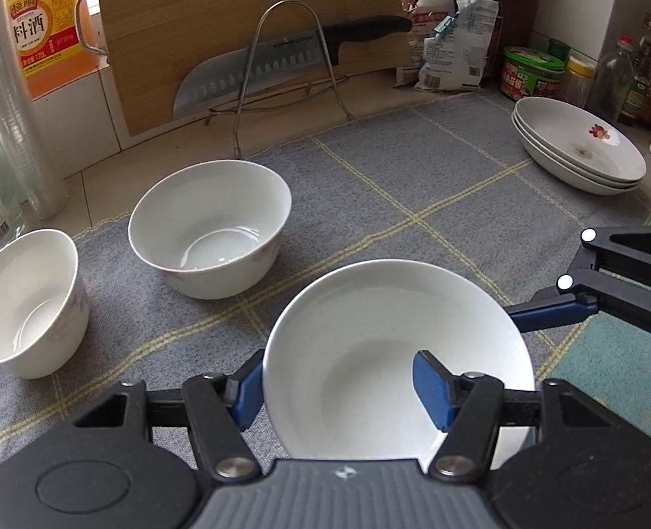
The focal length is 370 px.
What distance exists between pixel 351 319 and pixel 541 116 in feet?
1.357

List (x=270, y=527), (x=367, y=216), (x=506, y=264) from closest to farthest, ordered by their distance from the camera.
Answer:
(x=270, y=527), (x=506, y=264), (x=367, y=216)

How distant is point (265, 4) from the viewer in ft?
1.022

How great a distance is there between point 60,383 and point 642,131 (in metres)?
0.916

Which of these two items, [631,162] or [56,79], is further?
[631,162]

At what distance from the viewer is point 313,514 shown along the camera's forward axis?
45mm

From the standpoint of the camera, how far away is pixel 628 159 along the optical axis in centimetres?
33.8

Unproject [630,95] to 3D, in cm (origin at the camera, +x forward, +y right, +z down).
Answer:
(46.4, 55.2, -31.5)

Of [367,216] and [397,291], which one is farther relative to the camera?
[367,216]

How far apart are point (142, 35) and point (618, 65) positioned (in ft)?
2.146

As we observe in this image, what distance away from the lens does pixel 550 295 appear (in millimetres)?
141

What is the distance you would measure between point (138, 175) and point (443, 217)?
0.989ft

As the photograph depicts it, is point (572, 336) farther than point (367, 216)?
No

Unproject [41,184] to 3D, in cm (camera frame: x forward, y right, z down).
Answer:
(29.0, -28.5, -8.1)

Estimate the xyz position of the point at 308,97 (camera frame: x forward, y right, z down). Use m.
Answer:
(0.458, -0.024, -0.218)

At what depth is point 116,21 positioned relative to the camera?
0.246 meters

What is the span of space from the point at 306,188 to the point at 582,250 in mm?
235

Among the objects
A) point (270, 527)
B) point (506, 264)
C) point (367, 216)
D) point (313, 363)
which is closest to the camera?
point (270, 527)

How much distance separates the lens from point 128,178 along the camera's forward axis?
34.6 centimetres

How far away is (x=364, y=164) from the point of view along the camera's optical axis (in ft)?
1.155

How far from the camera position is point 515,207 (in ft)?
1.037

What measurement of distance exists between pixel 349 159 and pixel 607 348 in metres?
0.286

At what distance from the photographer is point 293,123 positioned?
0.407 meters
